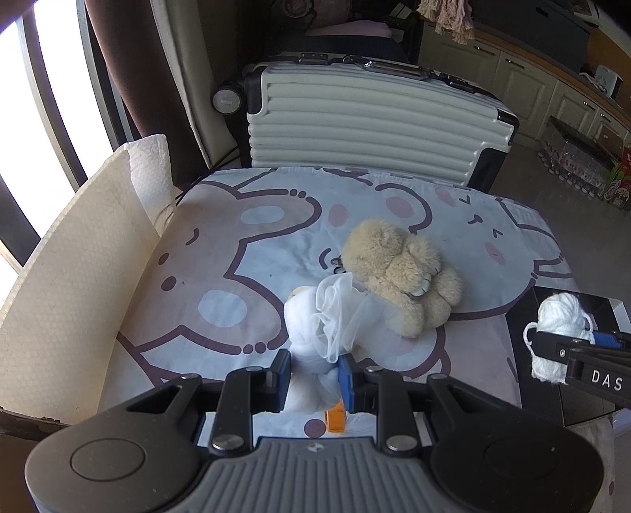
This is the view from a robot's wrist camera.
**For pixel (232, 344) and pixel (451, 454), whose distance to the camera is larger?**
Pixel (232, 344)

**Looking at this photo, is pixel (488, 435) or pixel (494, 161) farther from where the picture was taken?**
Pixel (494, 161)

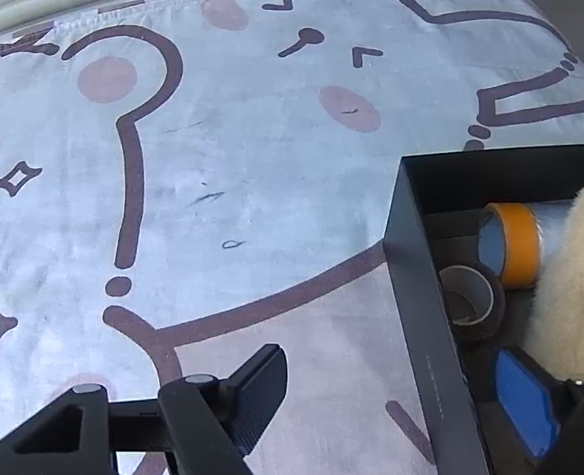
**For pixel (296, 12) and pixel (225, 447), whose distance to the camera is larger?**
Pixel (296, 12)

**Looking at this photo, is pixel (152, 62) or pixel (574, 448) farther from where the picture was taken?**
Pixel (152, 62)

